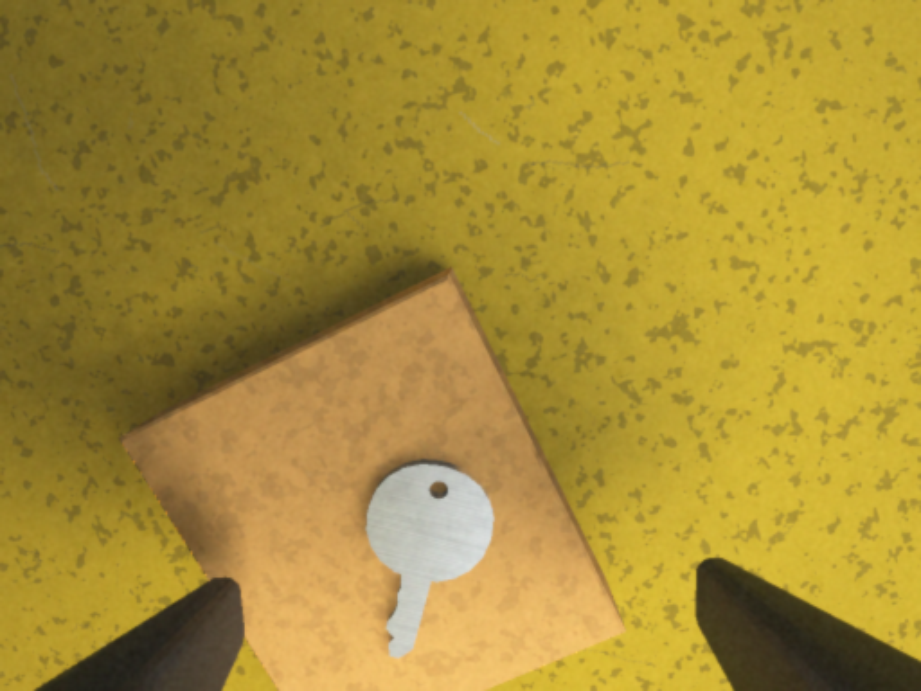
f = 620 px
> how far is the box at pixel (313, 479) away from the gripper tips
(in cm) Round it.
About 4 centimetres.
> quick check: the spot at pixel (608, 81) left or right of the tool tip
Right.
> 2 centimetres forward along the gripper axis — would that still leave it short of the spot at pixel (396, 119)? Write 1 for yes and 0 for no.
1
> Identify the one nearer the gripper fingertips: the key or the spot at pixel (891, 200).
The key.
> Up-down offset from the TCP line to the spot at pixel (608, 81), per the wrist camera? (in cm) Round it.
Up by 11 centimetres.
